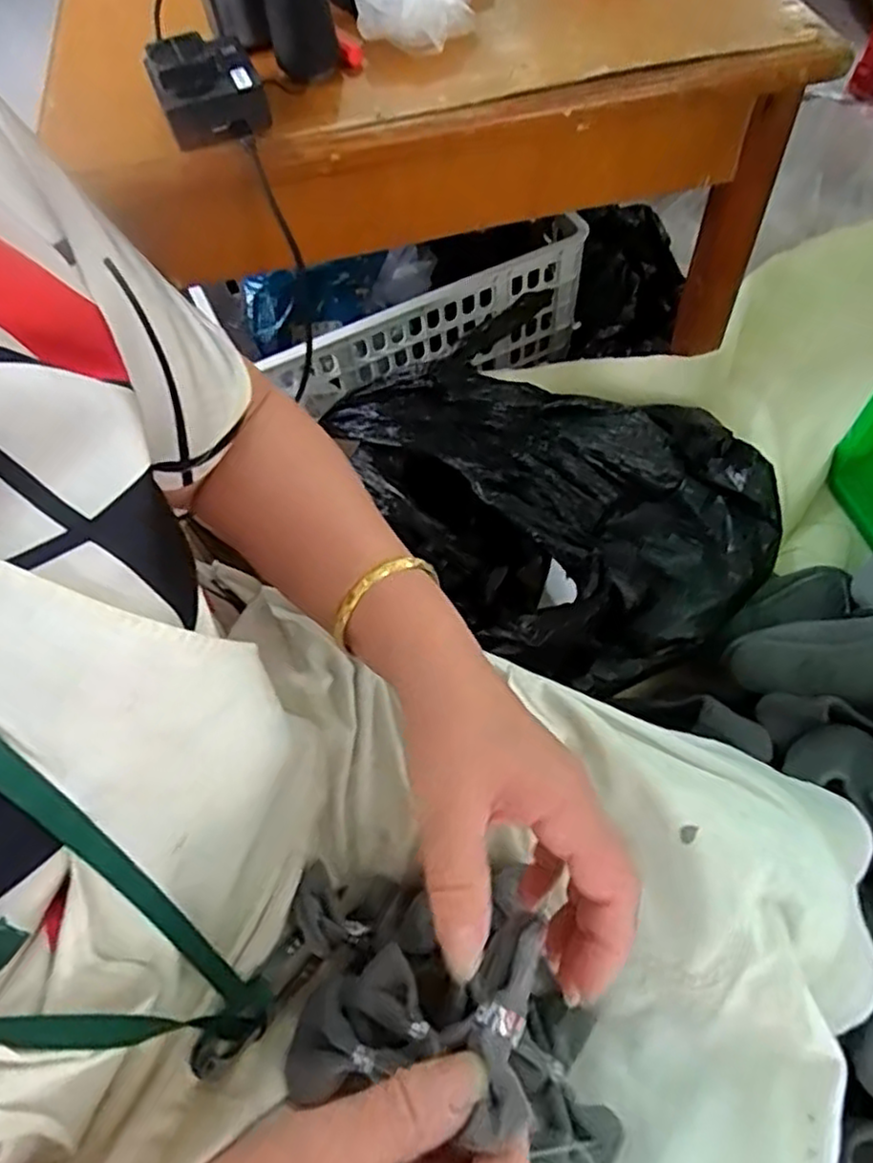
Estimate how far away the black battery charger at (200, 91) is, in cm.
51.0
